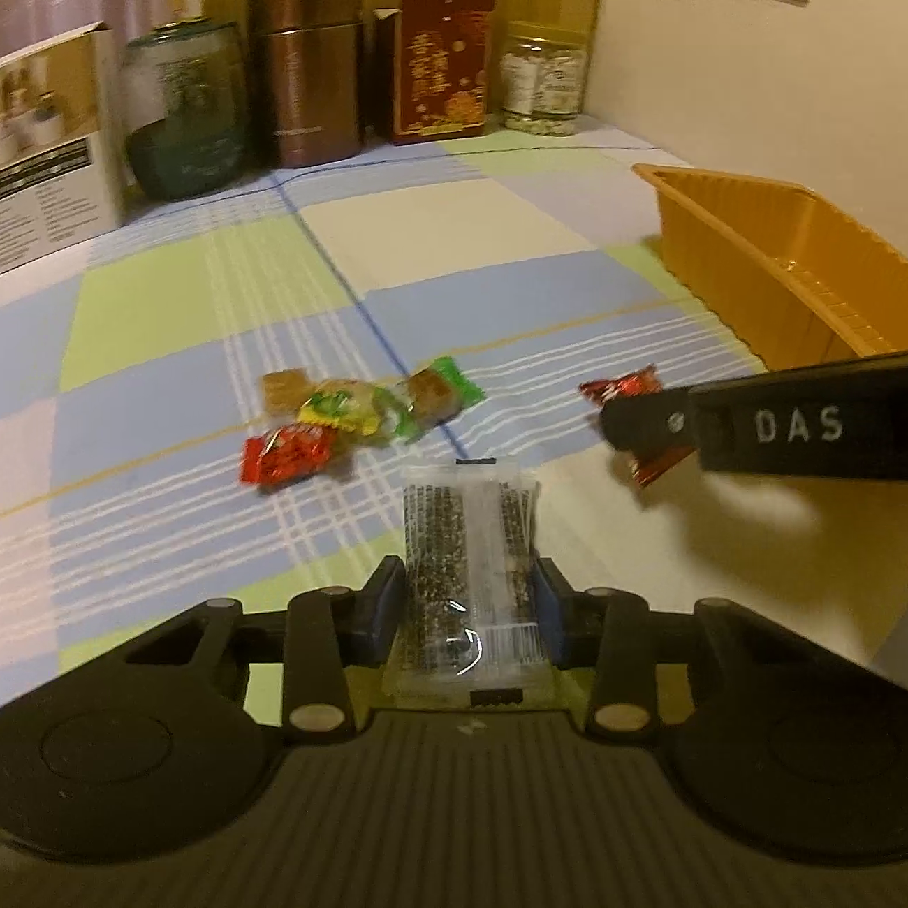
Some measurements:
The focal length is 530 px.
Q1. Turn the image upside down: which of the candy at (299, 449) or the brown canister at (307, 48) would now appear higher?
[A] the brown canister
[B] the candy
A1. [B] the candy

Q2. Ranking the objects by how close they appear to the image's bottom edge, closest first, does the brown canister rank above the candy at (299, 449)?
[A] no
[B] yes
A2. [A] no

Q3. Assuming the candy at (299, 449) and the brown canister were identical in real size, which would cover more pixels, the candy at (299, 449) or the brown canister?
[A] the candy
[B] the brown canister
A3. [A] the candy

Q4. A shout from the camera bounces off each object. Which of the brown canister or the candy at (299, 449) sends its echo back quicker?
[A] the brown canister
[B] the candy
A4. [B] the candy

